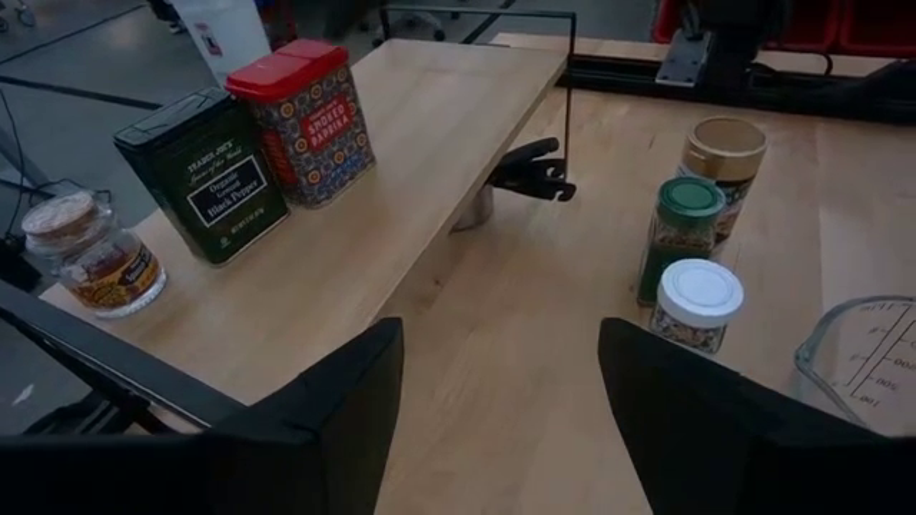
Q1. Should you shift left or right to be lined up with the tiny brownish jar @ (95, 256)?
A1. Left, as far as I can tell.

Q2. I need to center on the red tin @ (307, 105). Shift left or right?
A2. Left, as far as I can tell.

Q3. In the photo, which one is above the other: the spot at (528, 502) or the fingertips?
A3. The fingertips appear above the spot at (528, 502) in the photo.

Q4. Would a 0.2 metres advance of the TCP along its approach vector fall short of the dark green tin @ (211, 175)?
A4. no

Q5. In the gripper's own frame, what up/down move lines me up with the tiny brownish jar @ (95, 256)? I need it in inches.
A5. Shift 0.8 inches down.

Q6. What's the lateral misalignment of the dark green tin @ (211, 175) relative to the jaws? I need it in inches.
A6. That's 5.6 inches left.

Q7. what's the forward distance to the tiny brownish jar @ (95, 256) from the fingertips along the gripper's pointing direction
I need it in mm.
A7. Something like 121 millimetres.

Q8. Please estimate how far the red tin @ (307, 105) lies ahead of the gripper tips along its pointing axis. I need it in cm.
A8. Something like 18.3 centimetres.

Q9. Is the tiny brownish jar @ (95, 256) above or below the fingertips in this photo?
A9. The tiny brownish jar @ (95, 256) appears above the fingertips in the photo.

